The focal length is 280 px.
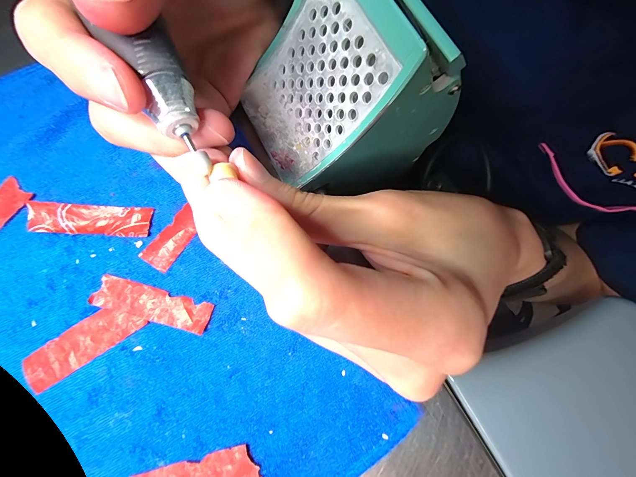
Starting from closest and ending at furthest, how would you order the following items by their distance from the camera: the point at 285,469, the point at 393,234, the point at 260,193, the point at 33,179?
the point at 260,193, the point at 393,234, the point at 285,469, the point at 33,179

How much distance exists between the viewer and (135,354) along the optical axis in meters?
0.14

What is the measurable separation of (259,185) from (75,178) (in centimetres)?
13.1

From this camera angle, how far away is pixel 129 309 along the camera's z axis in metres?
0.14

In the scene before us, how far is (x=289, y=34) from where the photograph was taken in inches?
5.69

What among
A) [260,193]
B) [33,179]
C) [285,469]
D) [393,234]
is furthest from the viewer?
[33,179]

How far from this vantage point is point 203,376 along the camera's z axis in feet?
0.45

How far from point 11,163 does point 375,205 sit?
0.20m

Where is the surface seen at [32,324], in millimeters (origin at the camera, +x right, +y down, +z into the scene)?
(-142, 43, 141)

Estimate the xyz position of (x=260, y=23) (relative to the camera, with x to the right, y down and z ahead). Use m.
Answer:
(-0.031, -0.116, 0.152)

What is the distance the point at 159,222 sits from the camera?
153 millimetres

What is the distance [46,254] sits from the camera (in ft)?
0.49

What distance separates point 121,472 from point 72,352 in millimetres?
60

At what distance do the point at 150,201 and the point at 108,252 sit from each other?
3.4 cm

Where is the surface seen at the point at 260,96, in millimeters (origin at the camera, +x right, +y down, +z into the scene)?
(-33, -83, 165)

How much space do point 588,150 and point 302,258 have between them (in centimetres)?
20.5

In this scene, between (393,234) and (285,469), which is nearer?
(393,234)

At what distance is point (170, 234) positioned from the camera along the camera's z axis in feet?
0.49

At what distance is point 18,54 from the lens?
274 mm

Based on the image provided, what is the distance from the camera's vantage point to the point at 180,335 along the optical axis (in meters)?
0.14

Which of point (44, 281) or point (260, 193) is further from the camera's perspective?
point (44, 281)

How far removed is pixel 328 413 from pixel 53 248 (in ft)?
0.54

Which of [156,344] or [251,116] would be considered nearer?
[156,344]
